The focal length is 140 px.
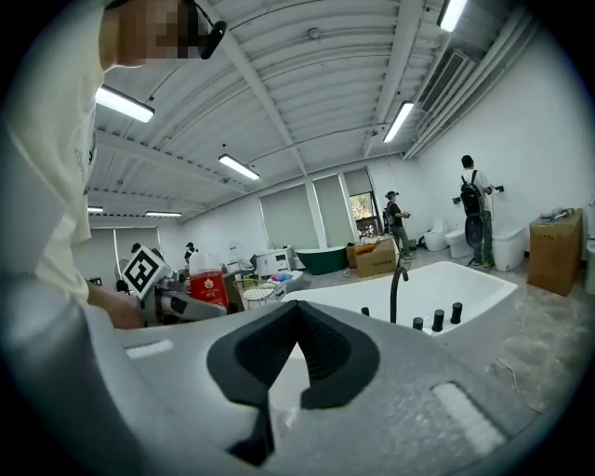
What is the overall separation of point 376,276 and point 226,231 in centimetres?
442.0

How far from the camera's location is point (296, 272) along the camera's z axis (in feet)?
9.19

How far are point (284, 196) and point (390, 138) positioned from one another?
300.5 centimetres

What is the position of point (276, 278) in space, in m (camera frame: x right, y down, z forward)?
(-0.397, 0.798, 2.525)

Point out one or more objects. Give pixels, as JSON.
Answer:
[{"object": "bathtub", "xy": [456, 284]}, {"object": "bottle", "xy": [206, 284]}]

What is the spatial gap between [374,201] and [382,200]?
0.27 metres

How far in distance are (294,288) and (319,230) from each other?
1886mm

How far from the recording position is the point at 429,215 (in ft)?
9.58

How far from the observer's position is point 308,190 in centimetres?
381.5

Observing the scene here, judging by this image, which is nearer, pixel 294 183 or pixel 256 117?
pixel 256 117

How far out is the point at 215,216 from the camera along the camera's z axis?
449.3 centimetres

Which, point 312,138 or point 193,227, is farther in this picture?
point 193,227

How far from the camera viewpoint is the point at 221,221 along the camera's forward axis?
4.43 meters

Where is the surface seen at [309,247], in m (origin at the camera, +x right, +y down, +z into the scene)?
(0.309, 0.345, 3.900)

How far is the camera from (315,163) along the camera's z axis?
3441mm

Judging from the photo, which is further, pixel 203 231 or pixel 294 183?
pixel 203 231

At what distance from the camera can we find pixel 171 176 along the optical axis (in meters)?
2.22

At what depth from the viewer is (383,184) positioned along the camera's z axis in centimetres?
328.1
